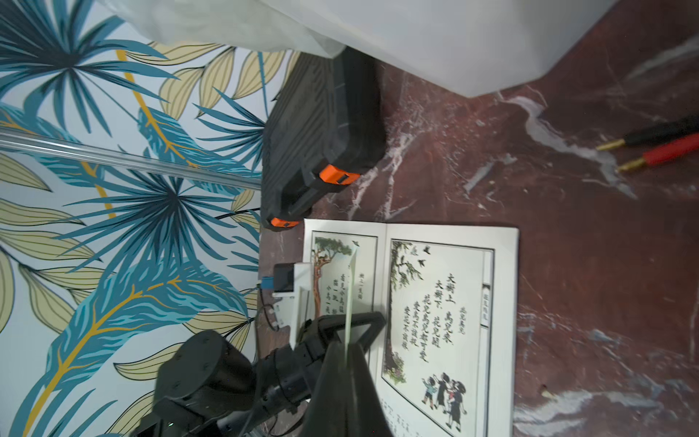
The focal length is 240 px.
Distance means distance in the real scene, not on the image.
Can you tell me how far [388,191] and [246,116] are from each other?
50.4 centimetres

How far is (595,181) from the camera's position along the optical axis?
0.552 ft

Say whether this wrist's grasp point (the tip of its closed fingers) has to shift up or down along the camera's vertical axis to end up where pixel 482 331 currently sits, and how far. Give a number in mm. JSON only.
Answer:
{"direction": "down", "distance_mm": 45}

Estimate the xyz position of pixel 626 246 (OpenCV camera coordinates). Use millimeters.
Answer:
(177, 18, 153)

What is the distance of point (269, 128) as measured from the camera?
61.0 cm

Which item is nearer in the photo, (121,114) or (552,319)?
(552,319)

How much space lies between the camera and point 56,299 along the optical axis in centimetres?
59.9

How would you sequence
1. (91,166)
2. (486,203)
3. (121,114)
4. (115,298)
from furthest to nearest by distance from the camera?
(91,166) → (115,298) → (121,114) → (486,203)

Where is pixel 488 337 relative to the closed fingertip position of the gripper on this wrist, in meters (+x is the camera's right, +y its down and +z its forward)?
(0.124, 0.048, 0.117)

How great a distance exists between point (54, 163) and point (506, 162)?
41.47 inches

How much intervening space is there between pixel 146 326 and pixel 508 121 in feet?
2.971

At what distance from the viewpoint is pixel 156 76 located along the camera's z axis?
534 millimetres

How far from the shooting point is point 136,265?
70.5 cm

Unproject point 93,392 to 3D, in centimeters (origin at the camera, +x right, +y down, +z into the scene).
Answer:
(-60.2, 39.7, 58.8)

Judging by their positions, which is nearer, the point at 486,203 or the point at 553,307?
the point at 553,307

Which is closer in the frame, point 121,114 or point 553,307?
point 553,307

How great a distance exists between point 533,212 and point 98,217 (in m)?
0.979

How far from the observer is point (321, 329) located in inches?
11.11

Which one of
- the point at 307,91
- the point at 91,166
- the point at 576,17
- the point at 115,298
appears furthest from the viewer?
the point at 91,166

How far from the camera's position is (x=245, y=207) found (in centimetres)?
93.8

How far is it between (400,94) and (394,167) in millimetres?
96

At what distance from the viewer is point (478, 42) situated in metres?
0.165

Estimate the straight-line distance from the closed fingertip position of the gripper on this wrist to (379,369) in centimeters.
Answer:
25.9

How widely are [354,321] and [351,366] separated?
228 mm

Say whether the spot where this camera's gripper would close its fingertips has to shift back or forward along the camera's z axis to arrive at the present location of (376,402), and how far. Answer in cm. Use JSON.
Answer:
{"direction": "back", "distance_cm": 2.9}

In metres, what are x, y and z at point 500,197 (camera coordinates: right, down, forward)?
(0.139, -0.014, 0.218)

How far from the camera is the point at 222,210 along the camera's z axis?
2.909 ft
